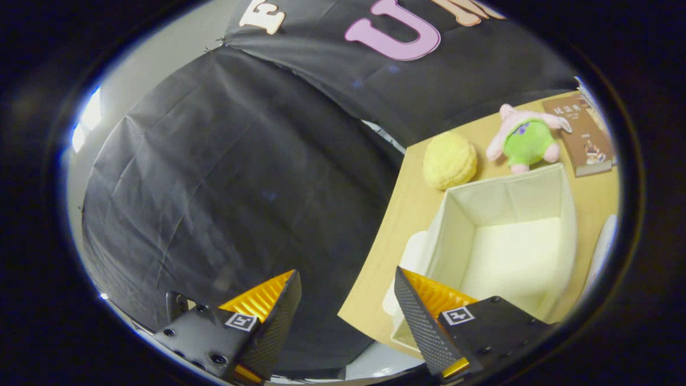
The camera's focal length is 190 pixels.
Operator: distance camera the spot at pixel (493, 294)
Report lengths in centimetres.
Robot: Around 20.8 cm
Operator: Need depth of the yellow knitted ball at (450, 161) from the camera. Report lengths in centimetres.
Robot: Around 41.1 cm
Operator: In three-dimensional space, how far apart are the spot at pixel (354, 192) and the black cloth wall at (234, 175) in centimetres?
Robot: Around 45.7 cm
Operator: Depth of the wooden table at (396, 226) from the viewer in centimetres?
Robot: Around 59.8 cm
